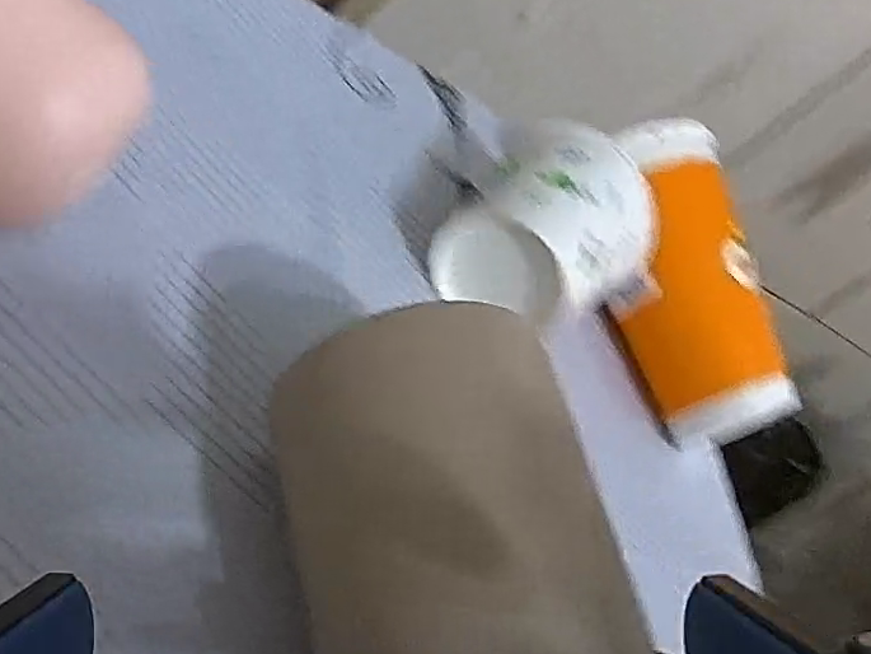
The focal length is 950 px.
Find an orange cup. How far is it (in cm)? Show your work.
Location: (697, 331)
Opposite edges: (631, 128), (732, 440)
Apparent size = √((732 − 631)² + (440 − 128)²) = 328 px
True size ≈ 14.3 cm
Depth = focal length × true size / apparent size = 950 × 14.3 / 328 = 41.4 cm
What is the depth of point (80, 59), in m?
0.201
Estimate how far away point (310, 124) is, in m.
0.347
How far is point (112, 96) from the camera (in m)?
0.207
